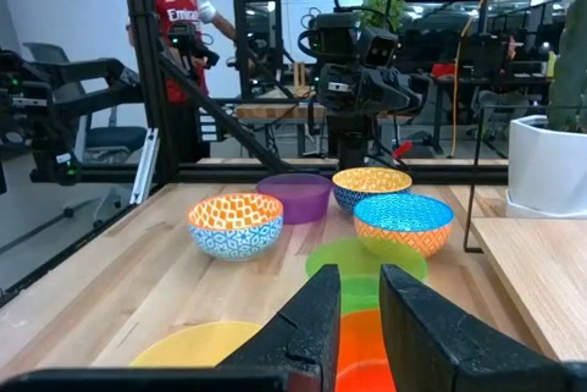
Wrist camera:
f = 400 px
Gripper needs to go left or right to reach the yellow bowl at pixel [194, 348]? left
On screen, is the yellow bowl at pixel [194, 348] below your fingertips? yes
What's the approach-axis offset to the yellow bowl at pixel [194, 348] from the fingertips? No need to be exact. 153 mm
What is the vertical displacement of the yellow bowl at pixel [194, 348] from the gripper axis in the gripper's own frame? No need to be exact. 140 mm down
